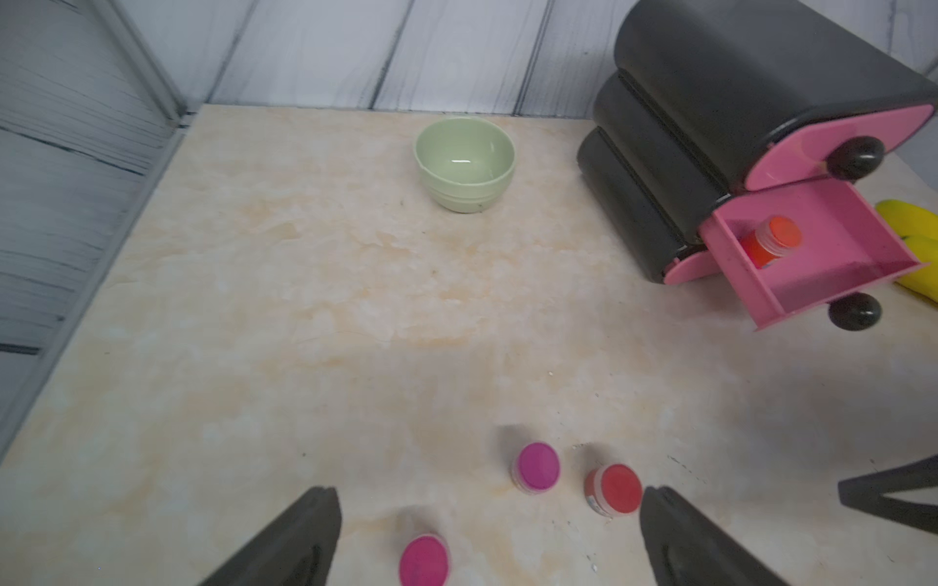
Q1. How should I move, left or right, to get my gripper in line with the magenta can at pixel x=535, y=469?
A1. right

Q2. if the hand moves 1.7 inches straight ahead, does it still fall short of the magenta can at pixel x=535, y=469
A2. yes

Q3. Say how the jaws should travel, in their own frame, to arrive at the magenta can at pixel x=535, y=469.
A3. right: 1.6 inches, down: 4.5 inches and forward: 3.9 inches

